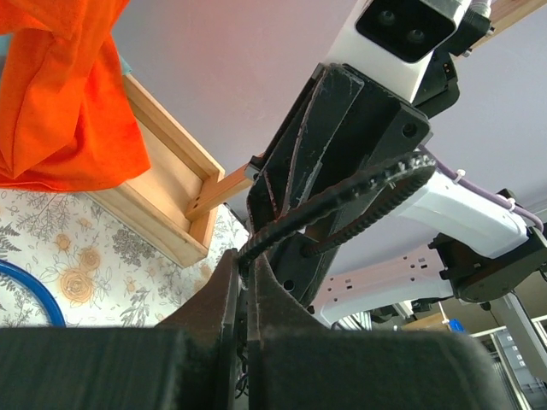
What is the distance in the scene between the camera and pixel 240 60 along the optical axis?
688 mm

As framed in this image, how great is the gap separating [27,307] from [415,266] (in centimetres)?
47.7

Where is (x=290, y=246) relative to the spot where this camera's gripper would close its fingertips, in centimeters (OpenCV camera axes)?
(2.0, 0.0, 3.6)

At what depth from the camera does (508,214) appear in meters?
0.431

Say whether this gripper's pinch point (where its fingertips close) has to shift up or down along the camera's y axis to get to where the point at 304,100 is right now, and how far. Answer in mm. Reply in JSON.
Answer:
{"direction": "up", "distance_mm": 80}

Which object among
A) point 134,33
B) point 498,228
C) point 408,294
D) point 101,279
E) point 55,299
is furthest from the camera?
point 134,33

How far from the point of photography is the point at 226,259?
0.126 m

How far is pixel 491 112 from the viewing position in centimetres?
70.1

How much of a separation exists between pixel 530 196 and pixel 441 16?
0.779m

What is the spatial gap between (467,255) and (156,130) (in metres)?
0.540

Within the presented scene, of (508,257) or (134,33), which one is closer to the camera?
(508,257)

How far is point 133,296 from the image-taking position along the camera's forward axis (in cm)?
48.0

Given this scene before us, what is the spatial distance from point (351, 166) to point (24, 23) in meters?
0.235

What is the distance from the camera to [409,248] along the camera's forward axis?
3.036ft

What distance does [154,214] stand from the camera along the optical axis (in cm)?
51.3

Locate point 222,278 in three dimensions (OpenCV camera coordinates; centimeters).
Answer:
(-1.5, 2.2, 10.8)

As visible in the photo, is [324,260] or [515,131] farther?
[515,131]

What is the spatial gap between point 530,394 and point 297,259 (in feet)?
13.672

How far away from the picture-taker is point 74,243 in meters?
0.442

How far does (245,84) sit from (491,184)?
0.549 meters

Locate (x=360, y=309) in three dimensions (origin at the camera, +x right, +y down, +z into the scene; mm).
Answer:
(125, 152, 539)

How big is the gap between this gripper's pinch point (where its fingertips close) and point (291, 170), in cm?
6.7

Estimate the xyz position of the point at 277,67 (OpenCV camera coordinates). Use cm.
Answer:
(0.6, -25.7, 69.3)

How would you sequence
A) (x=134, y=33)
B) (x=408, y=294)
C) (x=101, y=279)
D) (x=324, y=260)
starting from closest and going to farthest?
(x=324, y=260)
(x=101, y=279)
(x=408, y=294)
(x=134, y=33)

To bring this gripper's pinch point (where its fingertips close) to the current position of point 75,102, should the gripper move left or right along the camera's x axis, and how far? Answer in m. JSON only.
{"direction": "left", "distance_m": 0.205}

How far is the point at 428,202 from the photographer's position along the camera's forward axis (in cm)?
38.6
